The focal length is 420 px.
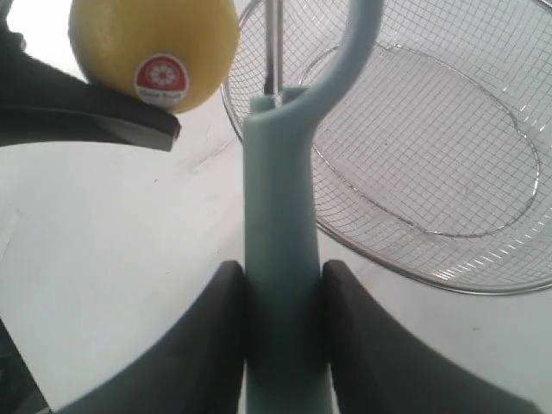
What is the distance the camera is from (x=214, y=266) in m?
0.339

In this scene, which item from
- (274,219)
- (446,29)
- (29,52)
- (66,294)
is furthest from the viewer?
(29,52)

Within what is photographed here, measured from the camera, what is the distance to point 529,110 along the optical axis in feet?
0.997

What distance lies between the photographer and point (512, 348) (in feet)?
0.916

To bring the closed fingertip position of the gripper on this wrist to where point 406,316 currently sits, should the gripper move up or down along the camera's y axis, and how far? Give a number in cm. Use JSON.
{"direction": "down", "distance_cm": 5.6}

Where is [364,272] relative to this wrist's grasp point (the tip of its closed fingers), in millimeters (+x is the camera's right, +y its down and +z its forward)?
(63, 26, 186)

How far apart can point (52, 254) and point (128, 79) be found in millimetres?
326

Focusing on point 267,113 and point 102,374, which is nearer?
point 267,113

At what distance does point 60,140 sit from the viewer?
146 millimetres

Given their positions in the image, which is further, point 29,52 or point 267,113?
point 29,52

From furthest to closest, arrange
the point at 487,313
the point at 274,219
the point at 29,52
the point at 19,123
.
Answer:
1. the point at 29,52
2. the point at 487,313
3. the point at 19,123
4. the point at 274,219

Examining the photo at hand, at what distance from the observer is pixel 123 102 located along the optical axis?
0.132 m

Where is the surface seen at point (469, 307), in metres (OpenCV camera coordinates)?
(0.133, 0.081, 0.294)

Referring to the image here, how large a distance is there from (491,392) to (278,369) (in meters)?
0.052

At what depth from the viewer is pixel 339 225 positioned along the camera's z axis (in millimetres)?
324

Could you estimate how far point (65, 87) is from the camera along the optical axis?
128 mm

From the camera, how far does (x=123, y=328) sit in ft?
1.137

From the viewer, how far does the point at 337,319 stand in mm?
91

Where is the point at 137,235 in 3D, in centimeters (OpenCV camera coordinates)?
(-12.0, 4.0, 37.2)

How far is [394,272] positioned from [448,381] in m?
0.195

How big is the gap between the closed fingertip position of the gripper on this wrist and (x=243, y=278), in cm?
1.7

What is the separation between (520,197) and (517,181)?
0.48 inches

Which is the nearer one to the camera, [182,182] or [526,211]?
[526,211]

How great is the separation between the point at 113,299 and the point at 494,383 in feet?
0.952

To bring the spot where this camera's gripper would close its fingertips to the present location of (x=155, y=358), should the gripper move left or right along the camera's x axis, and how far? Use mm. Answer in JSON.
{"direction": "left", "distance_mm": 22}

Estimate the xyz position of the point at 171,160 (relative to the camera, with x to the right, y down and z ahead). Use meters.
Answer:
(-0.095, -0.027, 0.390)

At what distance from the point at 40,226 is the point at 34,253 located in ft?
0.084
